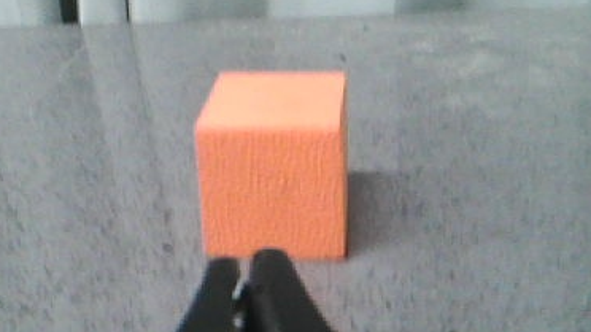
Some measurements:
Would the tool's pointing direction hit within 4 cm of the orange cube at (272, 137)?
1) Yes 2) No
2
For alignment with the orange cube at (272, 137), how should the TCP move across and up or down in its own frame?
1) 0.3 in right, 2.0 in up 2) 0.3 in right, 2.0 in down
2
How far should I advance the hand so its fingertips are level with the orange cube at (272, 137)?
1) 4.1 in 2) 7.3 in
2
